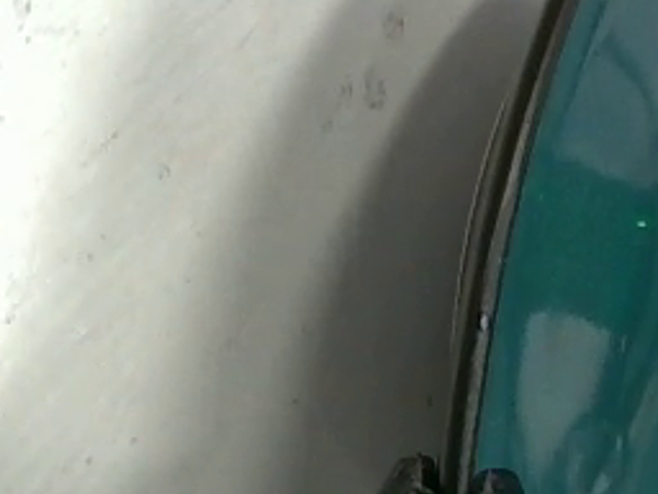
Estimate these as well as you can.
the point at [129, 389] vs the point at [348, 436], which is further away
=> The point at [348, 436]
how far is it the point at [168, 225] to the point at [230, 135]
Report lengths in cm.
=> 2.1 cm
If I'm looking through this camera, how far away is the point at [80, 477]? Report lengths in cm.
=> 17.1 cm
Depth of the point at [530, 397] from the viewer? Report lengths in cm.
=> 16.2 cm
Distance, the point at [530, 397] to the point at [129, 389]? Report lengths in cm.
=> 6.8 cm
Quick one: depth of the point at [168, 225]? Report lengths in cm.
=> 18.4 cm
In this image, which is closer: the point at [230, 135] or the point at [19, 428]?
=> The point at [19, 428]
Estimate the true distance between the point at [348, 436] and the point at [80, 477]. Report lengths in cm.
=> 5.9 cm
